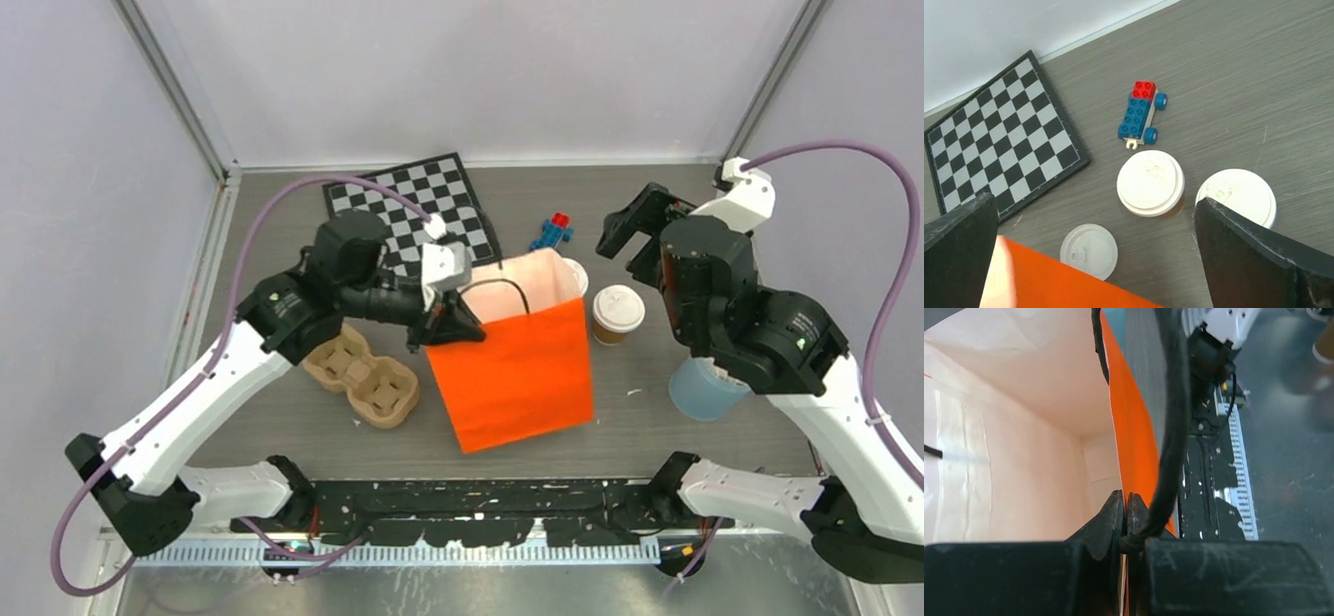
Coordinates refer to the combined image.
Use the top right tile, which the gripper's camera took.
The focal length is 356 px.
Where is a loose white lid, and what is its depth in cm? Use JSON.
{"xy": [1088, 251], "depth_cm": 55.8}
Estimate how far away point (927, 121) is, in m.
0.849
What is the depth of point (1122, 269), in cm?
53.3
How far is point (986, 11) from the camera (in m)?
0.663
